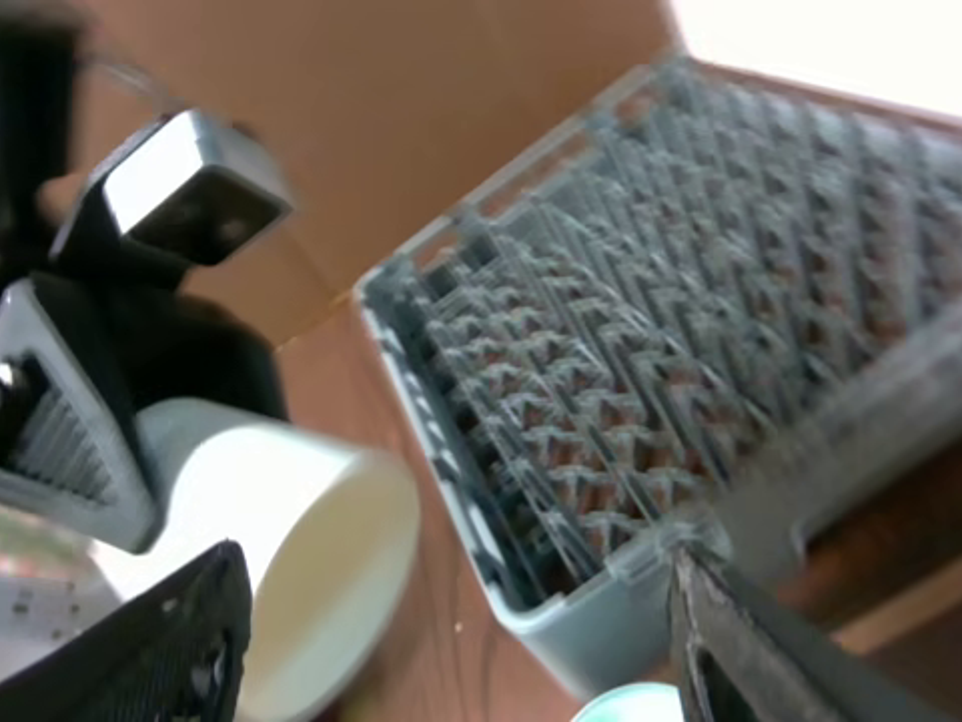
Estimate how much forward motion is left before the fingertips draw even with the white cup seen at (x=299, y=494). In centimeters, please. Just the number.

4.5

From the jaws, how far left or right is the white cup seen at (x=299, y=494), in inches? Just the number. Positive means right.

-1.3

